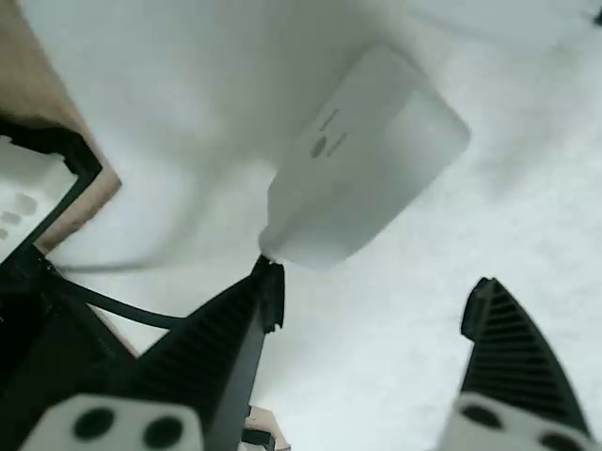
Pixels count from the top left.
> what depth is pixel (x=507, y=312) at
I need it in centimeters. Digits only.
10.7
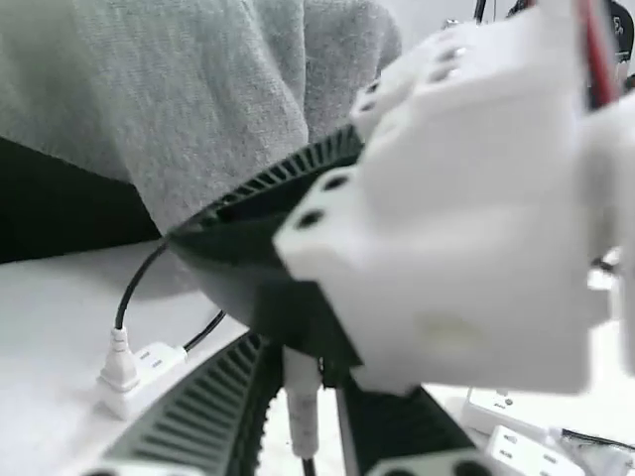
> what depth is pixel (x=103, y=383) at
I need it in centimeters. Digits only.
27.6
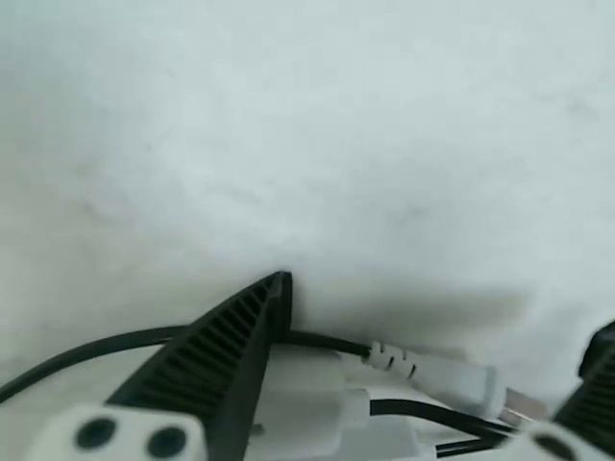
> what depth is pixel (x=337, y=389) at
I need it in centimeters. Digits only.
13.1
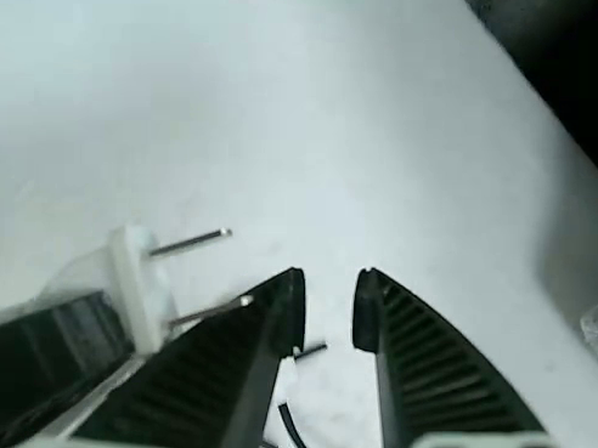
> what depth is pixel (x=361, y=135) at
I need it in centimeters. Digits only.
39.6
